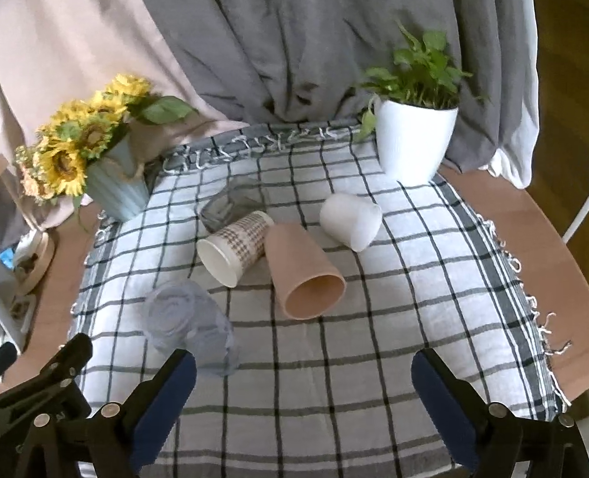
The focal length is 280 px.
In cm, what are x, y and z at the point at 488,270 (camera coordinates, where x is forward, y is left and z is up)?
(33.2, -27.9, -3.8)

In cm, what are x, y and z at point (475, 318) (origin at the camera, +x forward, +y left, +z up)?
(29.0, -22.8, -9.4)

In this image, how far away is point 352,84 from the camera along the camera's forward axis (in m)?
0.499

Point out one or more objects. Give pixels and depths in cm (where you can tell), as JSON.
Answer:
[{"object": "clear plastic cup", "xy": [188, 324]}, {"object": "checked cloth", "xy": [345, 370], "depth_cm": 27.7}]

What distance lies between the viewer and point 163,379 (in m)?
0.081

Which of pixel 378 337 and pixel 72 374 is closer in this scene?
pixel 72 374

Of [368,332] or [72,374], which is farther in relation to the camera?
[368,332]

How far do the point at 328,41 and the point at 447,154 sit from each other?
0.316 metres

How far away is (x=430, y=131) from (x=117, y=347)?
56.4 centimetres

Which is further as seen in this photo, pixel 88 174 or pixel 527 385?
pixel 88 174

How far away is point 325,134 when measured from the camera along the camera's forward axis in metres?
0.574

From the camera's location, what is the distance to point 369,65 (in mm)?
489

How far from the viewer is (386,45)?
43.1cm

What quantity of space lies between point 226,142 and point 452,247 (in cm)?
48.4

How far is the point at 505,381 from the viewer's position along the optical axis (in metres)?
0.228

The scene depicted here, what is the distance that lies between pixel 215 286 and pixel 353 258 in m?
0.194

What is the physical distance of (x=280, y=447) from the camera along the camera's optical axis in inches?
8.95

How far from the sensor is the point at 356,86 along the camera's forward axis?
20.38 inches
